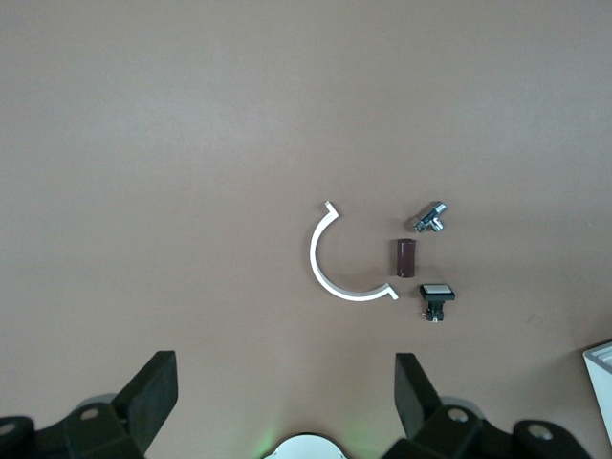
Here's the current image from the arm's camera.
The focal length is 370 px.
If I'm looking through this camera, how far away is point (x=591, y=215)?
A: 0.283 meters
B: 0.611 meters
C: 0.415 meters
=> B
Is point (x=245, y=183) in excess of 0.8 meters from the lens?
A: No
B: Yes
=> A
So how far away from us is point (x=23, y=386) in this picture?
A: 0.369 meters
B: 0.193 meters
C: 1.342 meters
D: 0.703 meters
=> D
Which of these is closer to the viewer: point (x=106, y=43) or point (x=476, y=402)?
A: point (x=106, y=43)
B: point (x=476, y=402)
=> A
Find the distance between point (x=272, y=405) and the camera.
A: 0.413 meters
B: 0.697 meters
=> B
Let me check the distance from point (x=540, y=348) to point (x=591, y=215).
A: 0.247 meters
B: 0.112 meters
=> A
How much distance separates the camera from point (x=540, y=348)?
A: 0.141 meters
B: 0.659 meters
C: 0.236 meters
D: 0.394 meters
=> B
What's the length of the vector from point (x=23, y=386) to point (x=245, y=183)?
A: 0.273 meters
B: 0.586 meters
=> B
